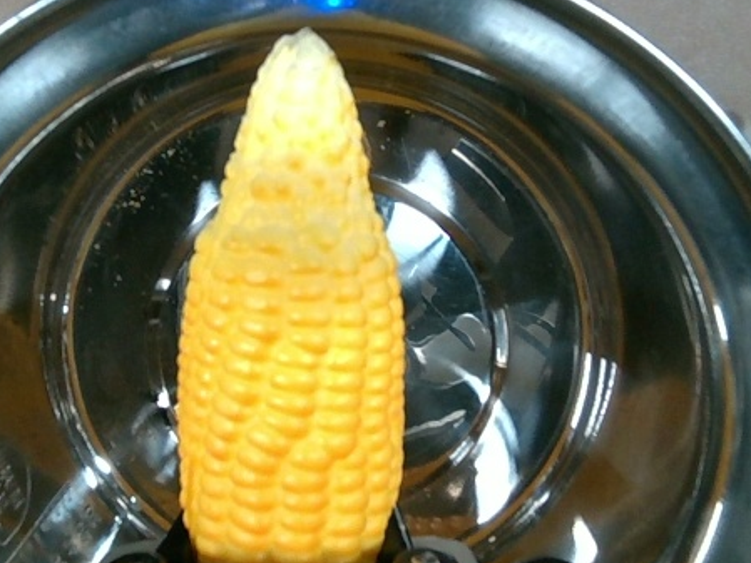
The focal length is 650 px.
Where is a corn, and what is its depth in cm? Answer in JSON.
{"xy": [291, 346], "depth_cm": 10.9}
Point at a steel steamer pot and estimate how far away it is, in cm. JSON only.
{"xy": [623, 391], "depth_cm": 26.7}
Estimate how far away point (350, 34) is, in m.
0.137
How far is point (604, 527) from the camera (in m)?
0.197
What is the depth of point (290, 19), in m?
0.133
